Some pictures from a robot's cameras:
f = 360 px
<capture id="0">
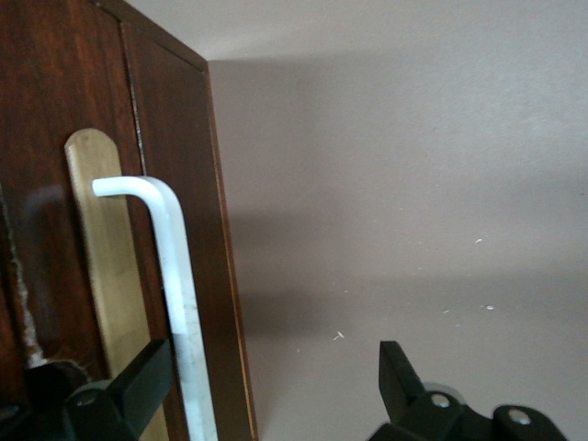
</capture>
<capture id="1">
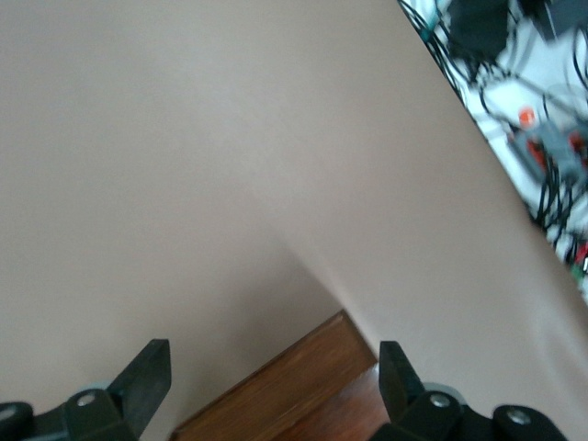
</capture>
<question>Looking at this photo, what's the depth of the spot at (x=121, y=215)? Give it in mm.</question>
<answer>~564 millimeters.</answer>
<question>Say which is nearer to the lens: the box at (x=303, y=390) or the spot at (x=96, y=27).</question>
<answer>The box at (x=303, y=390).</answer>
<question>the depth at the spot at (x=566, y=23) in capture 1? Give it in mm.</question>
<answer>~584 millimeters.</answer>
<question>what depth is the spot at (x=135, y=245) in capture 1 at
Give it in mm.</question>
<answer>~566 millimeters.</answer>
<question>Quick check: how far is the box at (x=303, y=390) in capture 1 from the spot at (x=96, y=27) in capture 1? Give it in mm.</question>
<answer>~615 millimeters.</answer>
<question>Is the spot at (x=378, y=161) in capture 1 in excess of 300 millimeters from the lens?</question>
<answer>Yes.</answer>
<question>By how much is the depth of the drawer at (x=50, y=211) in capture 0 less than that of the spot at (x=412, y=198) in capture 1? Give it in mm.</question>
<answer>459 millimeters.</answer>
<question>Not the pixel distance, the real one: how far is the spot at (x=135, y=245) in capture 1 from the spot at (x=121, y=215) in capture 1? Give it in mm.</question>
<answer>~53 millimeters.</answer>
